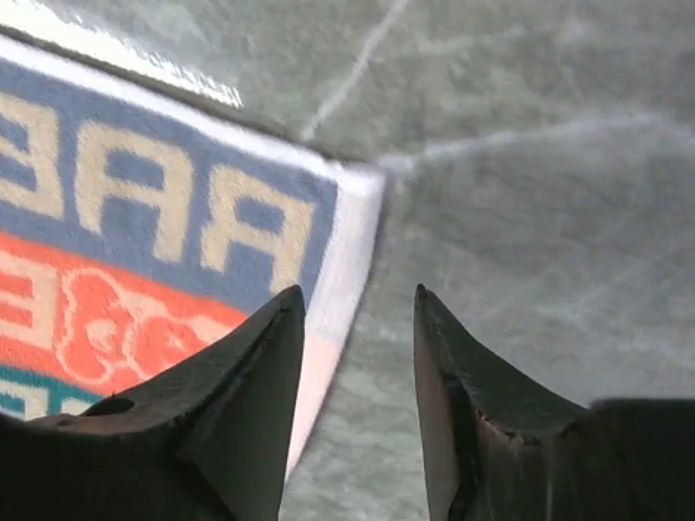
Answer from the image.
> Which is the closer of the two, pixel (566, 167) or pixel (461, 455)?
pixel (461, 455)
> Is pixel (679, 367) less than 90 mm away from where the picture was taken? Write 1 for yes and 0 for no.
0
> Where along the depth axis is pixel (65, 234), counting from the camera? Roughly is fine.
205 mm
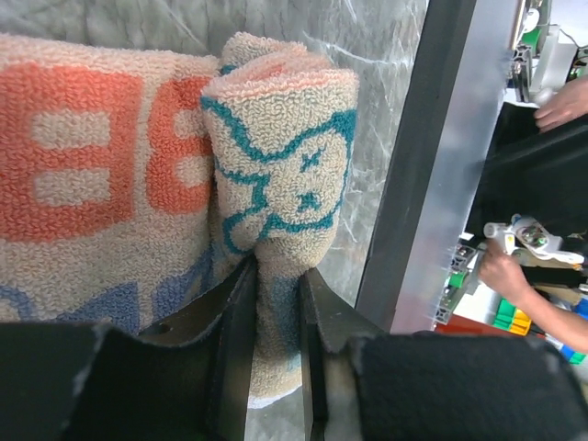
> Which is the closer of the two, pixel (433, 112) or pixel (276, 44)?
pixel (276, 44)
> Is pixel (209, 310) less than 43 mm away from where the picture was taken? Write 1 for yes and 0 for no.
0
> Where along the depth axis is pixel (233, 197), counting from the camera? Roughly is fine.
111 mm
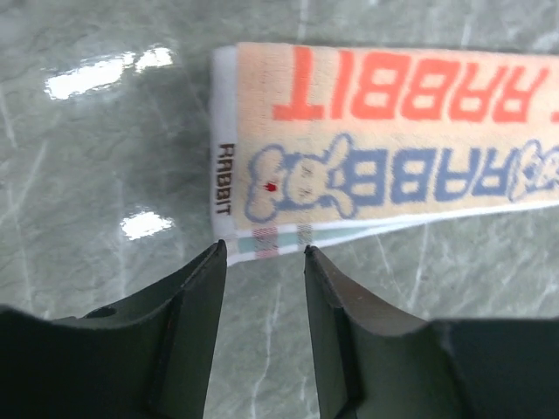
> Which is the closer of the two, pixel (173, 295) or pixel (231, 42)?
pixel (173, 295)
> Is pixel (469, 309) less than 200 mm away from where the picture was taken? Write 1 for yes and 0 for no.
0
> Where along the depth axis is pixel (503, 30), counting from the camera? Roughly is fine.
245 mm
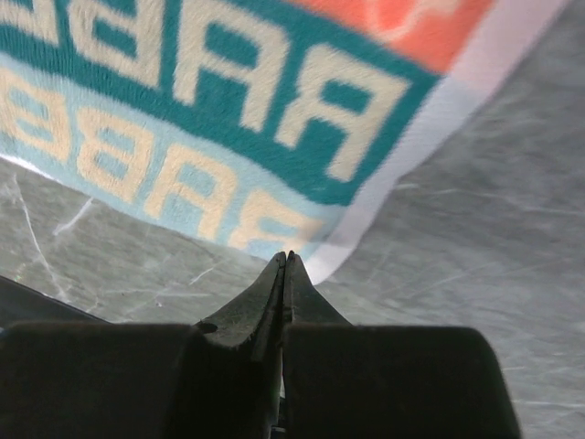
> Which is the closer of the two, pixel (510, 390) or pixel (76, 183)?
pixel (76, 183)
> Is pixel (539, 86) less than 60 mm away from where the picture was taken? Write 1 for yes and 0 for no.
0
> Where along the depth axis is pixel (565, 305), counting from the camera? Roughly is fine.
169 mm
